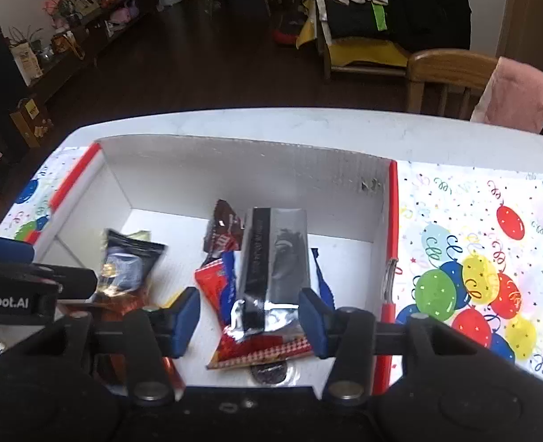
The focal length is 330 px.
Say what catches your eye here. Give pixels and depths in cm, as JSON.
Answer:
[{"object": "white table", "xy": [346, 129], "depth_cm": 42.9}, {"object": "brown packet", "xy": [223, 227], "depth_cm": 29.7}, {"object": "balloon-print cloth", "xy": [501, 262], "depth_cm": 28.2}, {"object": "pink cloth", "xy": [519, 93], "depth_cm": 50.1}, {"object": "silver packet", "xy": [275, 267], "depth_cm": 21.4}]

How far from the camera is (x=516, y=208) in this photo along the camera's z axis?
1.048 ft

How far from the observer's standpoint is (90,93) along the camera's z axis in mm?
2177

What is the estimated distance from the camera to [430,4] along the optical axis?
1278 millimetres

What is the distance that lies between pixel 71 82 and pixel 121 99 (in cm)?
90.9

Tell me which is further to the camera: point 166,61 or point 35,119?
point 166,61

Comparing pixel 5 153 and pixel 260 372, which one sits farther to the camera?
pixel 5 153

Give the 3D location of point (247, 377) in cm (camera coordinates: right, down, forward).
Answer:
(-1.8, 12.6, 24.4)

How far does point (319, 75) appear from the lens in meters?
1.918

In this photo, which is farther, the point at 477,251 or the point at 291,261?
the point at 477,251

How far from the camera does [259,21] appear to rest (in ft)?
8.904

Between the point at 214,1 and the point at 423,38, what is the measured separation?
2489mm

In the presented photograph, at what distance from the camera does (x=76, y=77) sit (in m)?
2.446

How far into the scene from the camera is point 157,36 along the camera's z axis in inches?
110.80

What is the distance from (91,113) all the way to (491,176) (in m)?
2.341

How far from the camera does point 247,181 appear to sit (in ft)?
0.962

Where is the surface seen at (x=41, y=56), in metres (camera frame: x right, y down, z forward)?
(-1.837, -1.344, 1.950)

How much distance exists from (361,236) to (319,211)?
0.050m
